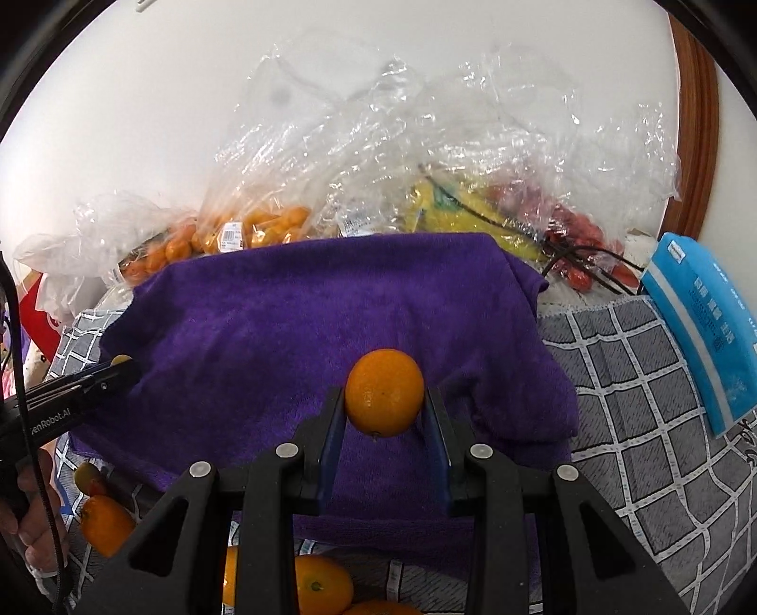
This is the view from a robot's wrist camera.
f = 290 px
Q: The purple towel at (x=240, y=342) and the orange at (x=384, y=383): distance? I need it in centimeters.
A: Approximately 14.6 centimeters.
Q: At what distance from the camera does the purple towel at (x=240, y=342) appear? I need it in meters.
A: Approximately 0.203 meters.
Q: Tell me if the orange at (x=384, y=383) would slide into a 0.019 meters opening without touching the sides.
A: no
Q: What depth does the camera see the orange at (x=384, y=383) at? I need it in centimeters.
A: Approximately 10.6 centimeters.
